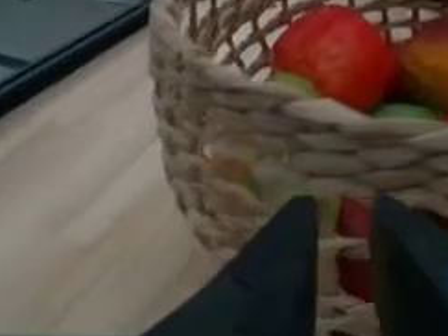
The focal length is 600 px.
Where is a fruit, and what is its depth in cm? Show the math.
Position in the image: (334, 50)
Edge pixels: (287, 29), (393, 78)
Size in pixels = sqrt((393 - 287)**2 + (78 - 29)**2) = 117 px
True size ~ 7.1 cm
Distance = focal length * true size / size in pixels = 600 * 7.1 / 117 = 36.4 cm
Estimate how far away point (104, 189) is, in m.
0.432
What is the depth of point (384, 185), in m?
0.184
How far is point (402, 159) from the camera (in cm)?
17.8
